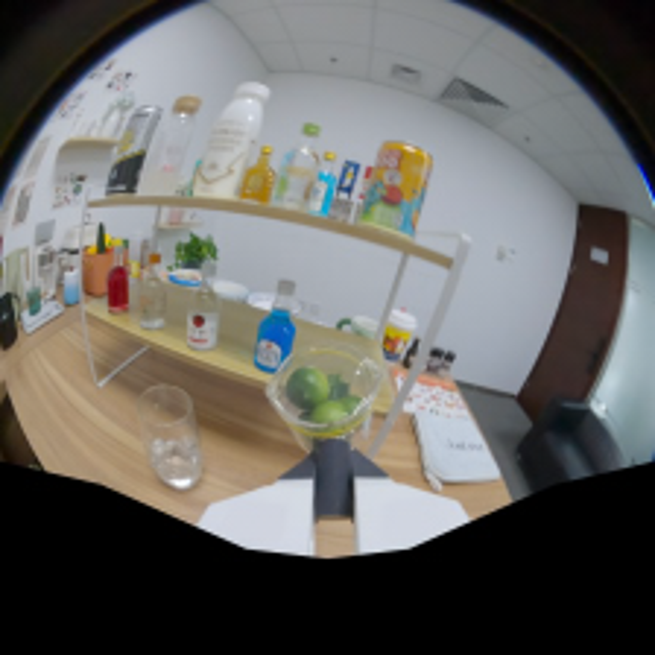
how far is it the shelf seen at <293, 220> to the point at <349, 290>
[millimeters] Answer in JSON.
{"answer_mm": 1906}

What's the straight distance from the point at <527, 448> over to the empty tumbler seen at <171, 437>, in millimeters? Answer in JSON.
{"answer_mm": 2113}

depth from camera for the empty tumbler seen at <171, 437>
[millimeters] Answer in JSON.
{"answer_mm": 191}

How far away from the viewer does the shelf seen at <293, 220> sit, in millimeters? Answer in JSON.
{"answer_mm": 196}

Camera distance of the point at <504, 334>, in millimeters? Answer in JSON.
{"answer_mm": 2079}

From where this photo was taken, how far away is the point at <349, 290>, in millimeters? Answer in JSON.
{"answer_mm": 2077}

